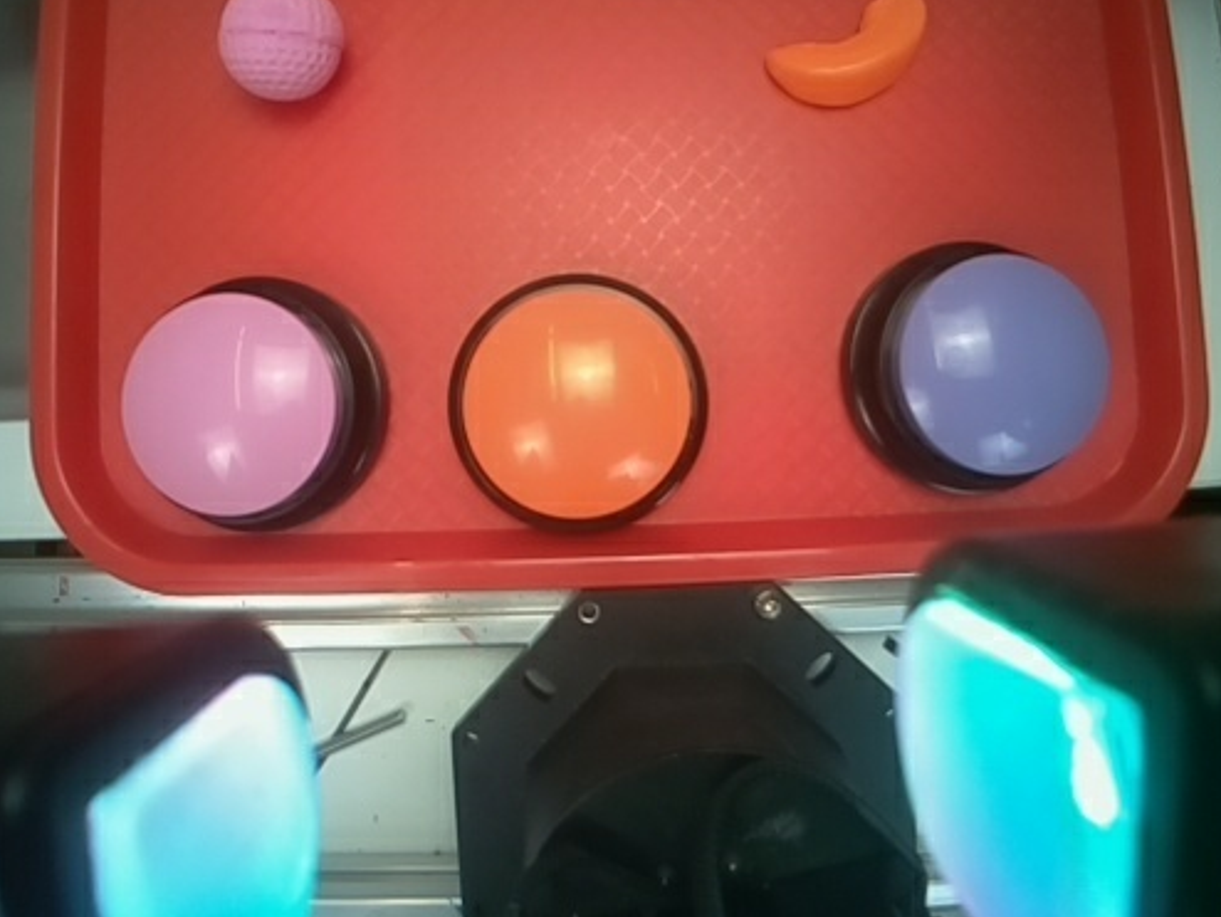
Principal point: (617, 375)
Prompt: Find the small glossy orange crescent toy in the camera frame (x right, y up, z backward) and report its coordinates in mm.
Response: [85, 119, -295]

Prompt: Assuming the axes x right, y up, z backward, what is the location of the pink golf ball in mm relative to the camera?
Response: [-113, 113, -270]

